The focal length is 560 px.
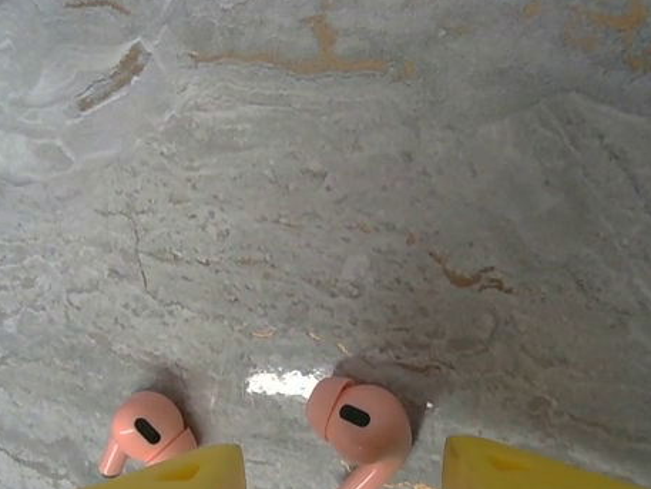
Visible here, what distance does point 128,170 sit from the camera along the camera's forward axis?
130 millimetres

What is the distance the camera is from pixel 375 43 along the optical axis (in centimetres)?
10.2

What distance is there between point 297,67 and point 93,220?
0.065 meters

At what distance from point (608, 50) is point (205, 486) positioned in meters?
0.089

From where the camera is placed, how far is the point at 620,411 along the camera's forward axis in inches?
3.78

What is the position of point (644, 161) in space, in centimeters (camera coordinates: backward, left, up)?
(-8.8, -5.1, 1.3)

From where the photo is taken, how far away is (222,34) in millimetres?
114

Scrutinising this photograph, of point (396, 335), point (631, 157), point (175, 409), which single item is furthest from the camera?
point (175, 409)

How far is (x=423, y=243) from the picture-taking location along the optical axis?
0.105 meters

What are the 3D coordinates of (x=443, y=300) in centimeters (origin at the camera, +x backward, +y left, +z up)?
(-10.5, -2.3, -1.1)

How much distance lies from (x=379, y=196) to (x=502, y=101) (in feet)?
0.091

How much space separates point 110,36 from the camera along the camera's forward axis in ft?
0.410

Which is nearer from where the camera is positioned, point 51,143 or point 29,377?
point 51,143

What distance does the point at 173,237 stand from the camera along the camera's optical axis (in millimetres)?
129

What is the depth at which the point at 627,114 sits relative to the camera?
0.087 metres

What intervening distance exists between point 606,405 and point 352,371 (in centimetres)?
4.8

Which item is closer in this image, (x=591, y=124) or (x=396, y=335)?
(x=591, y=124)

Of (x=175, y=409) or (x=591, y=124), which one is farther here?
(x=175, y=409)

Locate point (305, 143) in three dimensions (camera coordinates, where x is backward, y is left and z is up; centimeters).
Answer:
(-11.1, 0.4, 2.0)

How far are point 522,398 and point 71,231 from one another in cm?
11.3

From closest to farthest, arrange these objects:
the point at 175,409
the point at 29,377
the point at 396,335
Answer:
the point at 396,335
the point at 175,409
the point at 29,377

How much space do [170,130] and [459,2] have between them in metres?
0.066

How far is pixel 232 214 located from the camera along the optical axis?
12.1 cm
